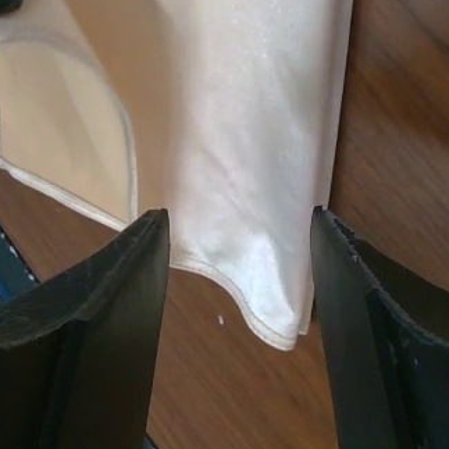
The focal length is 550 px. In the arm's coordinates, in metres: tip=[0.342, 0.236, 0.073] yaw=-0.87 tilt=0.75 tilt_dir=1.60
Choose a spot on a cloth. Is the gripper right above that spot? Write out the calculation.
Cloth: at (166, 68)
Where the gripper would land: (337, 148)
Offset right in the image ~ -0.081 m
Offset up in the image ~ 0.015 m
Image right, in the arm's axes = (cos(yaw), sin(yaw)) = (cos(-0.87), sin(-0.87)) = (0.645, -0.764)
Image up, in the arm's axes = (-sin(yaw), cos(yaw)) = (0.764, 0.645)
Move = offset right * image right + offset up * image up = -0.081 * (0.645, -0.764) + 0.015 * (0.764, 0.645) = (-0.041, 0.072) m
Target = tip + move = (0.342, 0.236) + (-0.041, 0.072) = (0.301, 0.308) m
Distance to move = sqrt((-0.041)**2 + 0.072**2) = 0.083 m
Lined up (within 0.02 m)? 0.083 >= 0.02, so no
